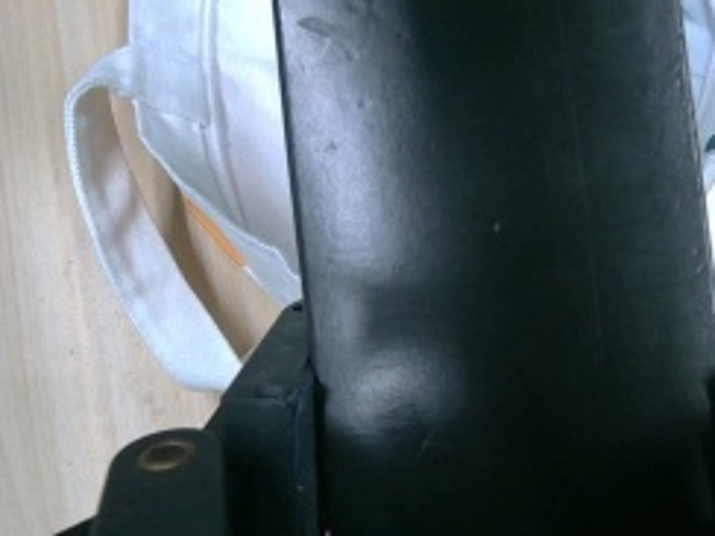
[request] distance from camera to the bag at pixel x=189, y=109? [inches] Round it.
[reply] Maybe 9 inches.
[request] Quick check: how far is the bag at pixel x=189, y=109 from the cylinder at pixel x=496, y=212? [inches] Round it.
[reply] I'd say 7 inches.
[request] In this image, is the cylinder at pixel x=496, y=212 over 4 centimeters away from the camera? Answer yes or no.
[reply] yes
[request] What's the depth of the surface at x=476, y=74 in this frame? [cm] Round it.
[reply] I'd say 8 centimeters.
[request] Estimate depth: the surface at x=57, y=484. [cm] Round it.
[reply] That's 25 centimeters.
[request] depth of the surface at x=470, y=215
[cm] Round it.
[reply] 8 centimeters, roughly.
